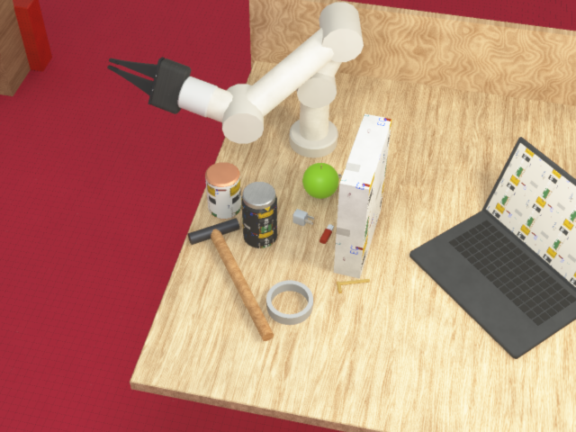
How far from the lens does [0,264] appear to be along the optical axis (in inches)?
106.33

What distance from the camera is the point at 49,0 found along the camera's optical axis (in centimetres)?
362.3

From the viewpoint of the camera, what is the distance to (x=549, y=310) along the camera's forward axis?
1.78m

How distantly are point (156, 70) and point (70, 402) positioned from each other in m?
0.99

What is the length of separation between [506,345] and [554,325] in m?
0.11

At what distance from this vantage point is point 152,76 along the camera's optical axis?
6.248 feet

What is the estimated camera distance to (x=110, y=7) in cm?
359.1

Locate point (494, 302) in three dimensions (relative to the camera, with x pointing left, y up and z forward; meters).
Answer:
(-0.417, -0.175, 1.792)

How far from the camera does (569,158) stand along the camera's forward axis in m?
2.09

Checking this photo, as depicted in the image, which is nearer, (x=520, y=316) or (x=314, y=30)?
(x=520, y=316)

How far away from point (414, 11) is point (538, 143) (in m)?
0.43

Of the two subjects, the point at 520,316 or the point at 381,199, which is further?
the point at 381,199

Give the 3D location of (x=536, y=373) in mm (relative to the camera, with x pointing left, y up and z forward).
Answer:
(-475, -300, 1696)

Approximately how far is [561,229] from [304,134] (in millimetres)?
619

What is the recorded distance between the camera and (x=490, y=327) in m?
1.75

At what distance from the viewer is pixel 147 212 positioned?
284.4 cm

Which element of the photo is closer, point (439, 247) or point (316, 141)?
point (439, 247)
